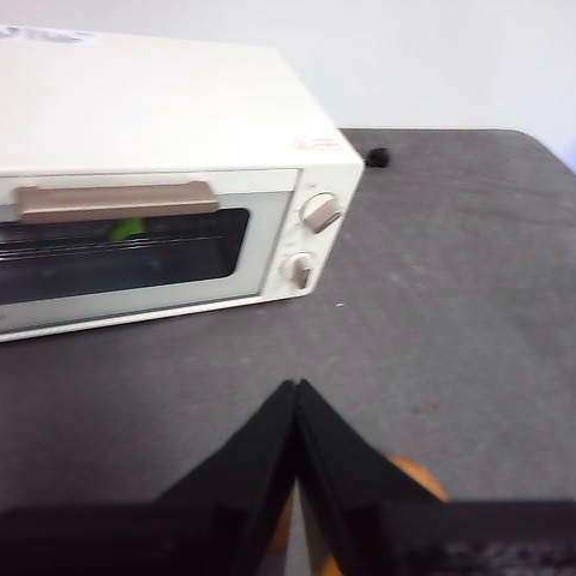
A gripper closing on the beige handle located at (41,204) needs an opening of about 2.2cm.
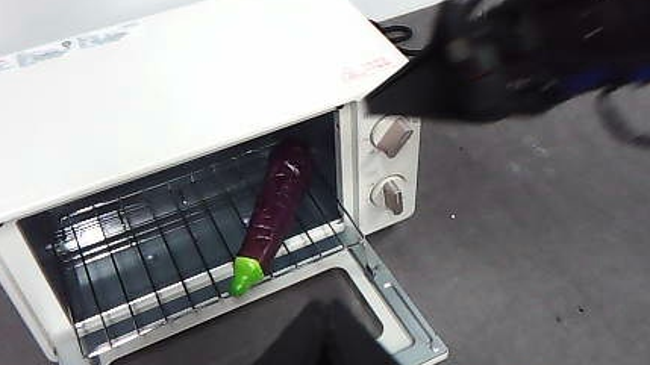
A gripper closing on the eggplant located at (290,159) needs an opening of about 3.7cm.
